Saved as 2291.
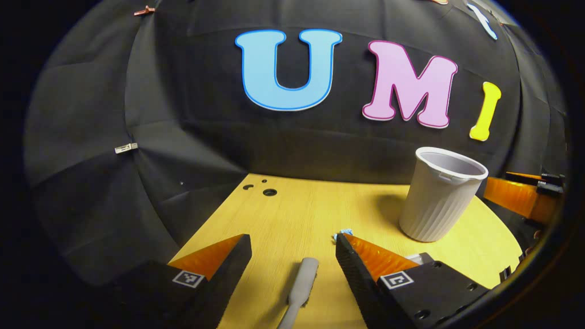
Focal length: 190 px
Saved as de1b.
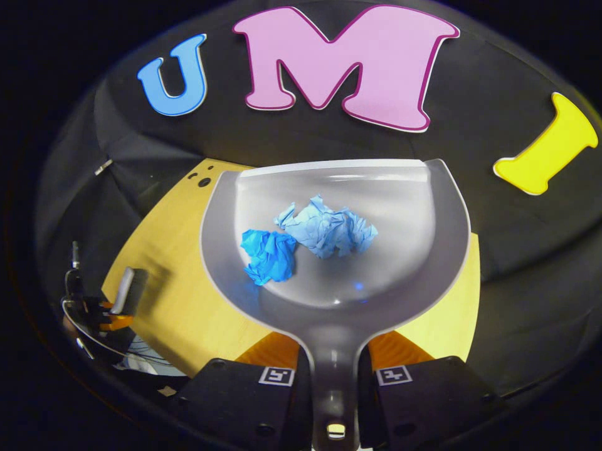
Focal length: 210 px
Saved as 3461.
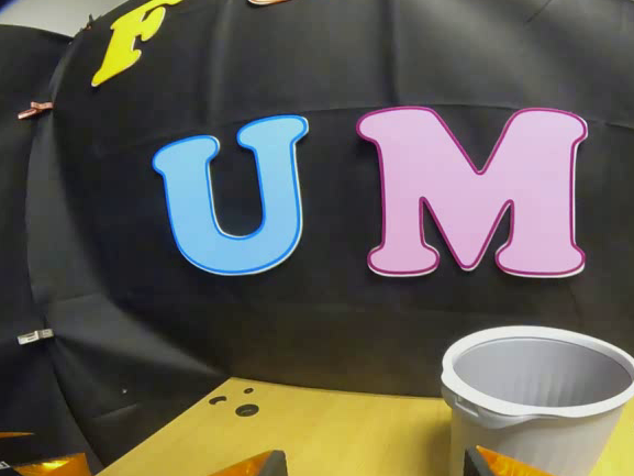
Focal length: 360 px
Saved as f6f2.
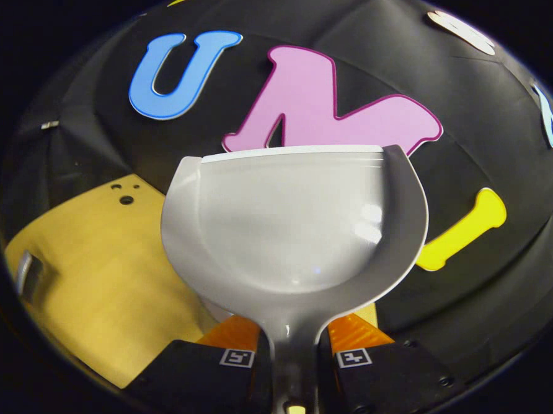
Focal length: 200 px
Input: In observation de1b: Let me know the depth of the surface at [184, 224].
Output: 54.8 cm.
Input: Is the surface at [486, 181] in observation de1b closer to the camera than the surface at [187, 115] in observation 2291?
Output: Yes.
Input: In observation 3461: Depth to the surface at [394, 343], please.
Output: 59.9 cm.
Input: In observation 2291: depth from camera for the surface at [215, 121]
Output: 65.2 cm.
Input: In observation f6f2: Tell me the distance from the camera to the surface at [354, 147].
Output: 17.2 cm.
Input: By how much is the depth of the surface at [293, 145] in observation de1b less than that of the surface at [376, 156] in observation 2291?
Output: 23.7 cm.
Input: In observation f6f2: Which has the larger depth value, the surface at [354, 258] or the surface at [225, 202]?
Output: The surface at [225, 202].
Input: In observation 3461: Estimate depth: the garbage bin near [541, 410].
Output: 19.7 cm.
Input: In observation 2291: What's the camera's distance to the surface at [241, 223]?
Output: 50.6 cm.
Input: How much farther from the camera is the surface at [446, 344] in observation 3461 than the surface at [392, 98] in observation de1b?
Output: 35.9 cm.
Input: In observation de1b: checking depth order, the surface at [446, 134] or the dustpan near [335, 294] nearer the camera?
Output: The dustpan near [335, 294].
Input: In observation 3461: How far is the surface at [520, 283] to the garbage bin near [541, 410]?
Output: 33.6 cm.
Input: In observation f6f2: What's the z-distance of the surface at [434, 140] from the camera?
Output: 23.3 cm.
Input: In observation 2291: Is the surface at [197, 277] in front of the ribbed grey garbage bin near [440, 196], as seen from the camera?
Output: Yes.
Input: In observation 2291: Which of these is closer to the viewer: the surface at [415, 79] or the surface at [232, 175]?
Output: The surface at [415, 79].
